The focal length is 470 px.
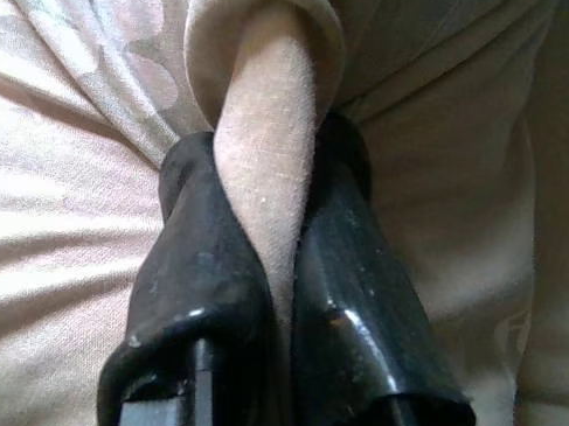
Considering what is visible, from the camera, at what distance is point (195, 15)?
0.208ft

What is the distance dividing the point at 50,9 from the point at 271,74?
2.43 inches

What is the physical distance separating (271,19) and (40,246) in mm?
65

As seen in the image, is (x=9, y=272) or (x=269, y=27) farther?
(x=9, y=272)

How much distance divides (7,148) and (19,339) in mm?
39

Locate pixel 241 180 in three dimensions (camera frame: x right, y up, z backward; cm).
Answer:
(-0.6, 0.4, -6.0)

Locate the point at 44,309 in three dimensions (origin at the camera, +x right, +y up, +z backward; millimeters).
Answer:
(-47, -19, -90)

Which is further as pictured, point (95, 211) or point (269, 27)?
point (95, 211)

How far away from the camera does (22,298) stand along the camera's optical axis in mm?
89

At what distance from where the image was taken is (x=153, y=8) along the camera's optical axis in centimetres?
8.7

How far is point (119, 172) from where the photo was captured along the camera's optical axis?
96 millimetres

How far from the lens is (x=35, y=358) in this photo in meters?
0.09

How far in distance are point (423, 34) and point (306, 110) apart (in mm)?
39

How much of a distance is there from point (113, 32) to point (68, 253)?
45mm

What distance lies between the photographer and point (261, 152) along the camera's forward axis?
0.06 meters

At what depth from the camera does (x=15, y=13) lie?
0.314 ft

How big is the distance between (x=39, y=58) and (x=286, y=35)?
0.06 meters

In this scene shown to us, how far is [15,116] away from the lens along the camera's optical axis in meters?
0.10

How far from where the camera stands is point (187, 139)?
7.3 cm

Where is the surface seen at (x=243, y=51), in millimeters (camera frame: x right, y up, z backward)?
(-5, 21, -62)
